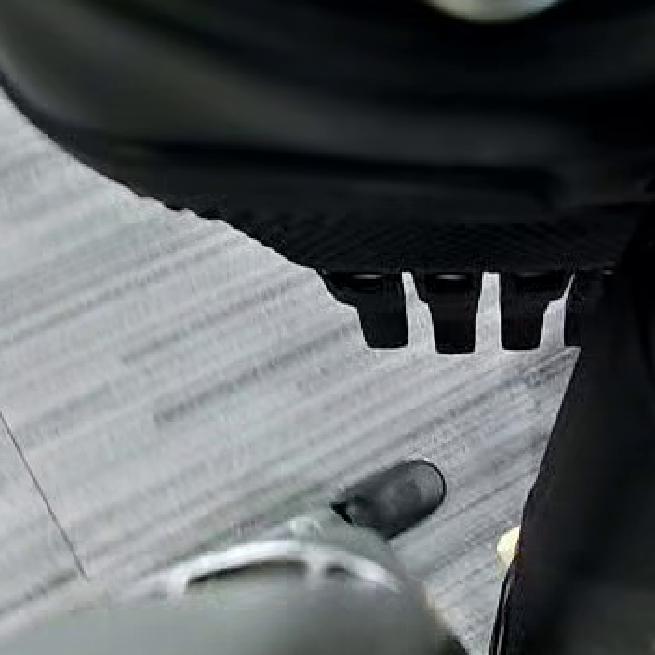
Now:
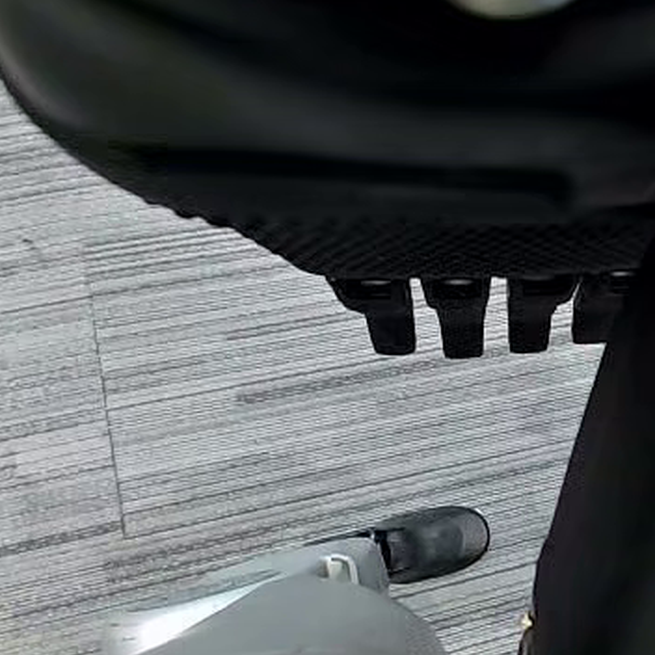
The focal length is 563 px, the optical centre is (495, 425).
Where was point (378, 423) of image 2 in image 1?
[304, 403]
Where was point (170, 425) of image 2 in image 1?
[96, 463]
